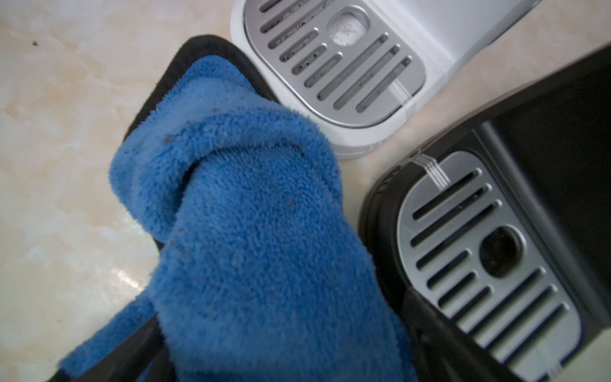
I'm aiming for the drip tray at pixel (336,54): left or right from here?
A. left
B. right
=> B
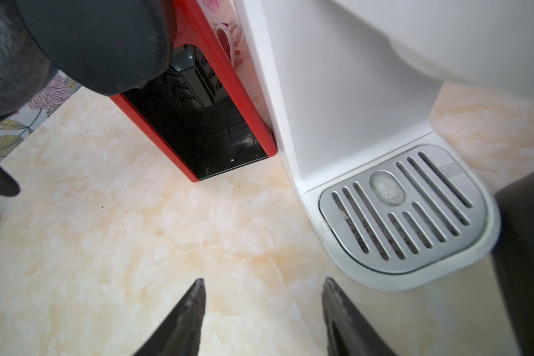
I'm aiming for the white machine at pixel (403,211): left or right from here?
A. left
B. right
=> B
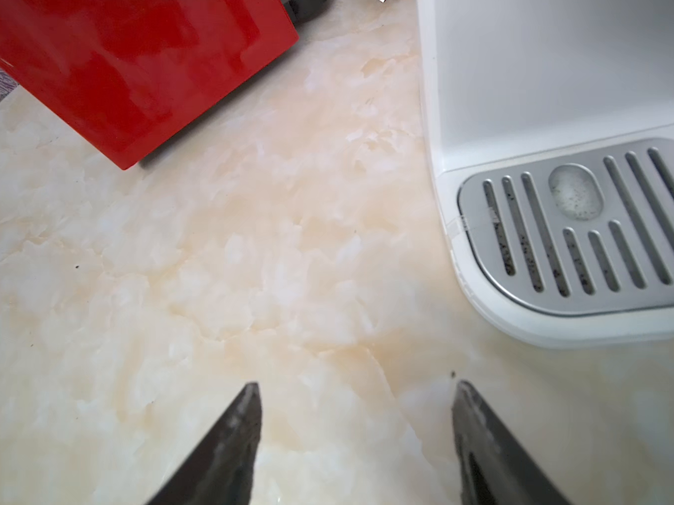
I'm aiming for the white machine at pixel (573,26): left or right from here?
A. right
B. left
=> A
